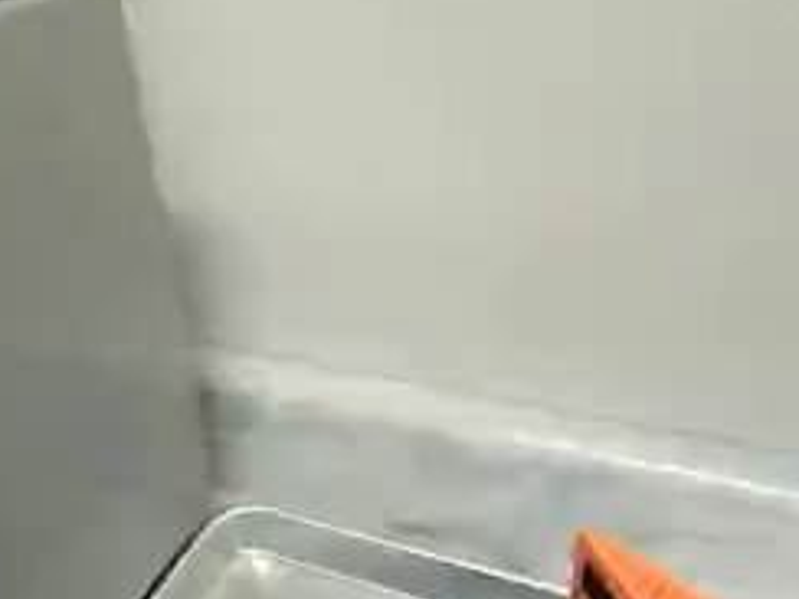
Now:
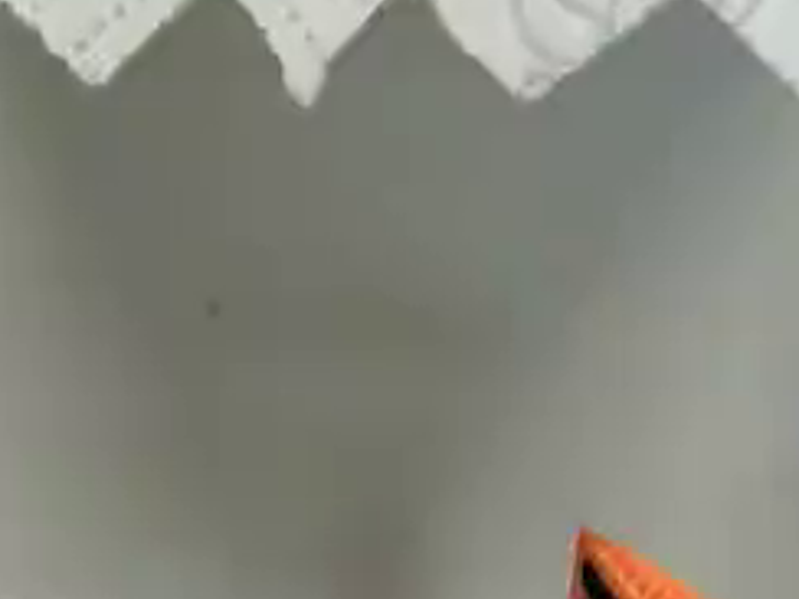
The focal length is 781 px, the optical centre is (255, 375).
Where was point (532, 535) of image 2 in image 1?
out of view
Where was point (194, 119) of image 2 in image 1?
out of view
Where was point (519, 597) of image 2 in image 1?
out of view
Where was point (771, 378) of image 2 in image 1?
out of view
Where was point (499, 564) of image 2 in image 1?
out of view
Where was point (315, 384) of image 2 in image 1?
out of view
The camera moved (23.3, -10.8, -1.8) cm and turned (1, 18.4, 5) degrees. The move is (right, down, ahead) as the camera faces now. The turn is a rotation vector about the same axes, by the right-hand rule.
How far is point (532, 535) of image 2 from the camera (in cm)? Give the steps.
Match in image 1: out of view, so can't triangulate
Estimated depth ~ 35.5 cm
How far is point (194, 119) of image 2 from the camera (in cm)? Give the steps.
Match in image 1: out of view, so can't triangulate
Estimated depth ~ 27.4 cm
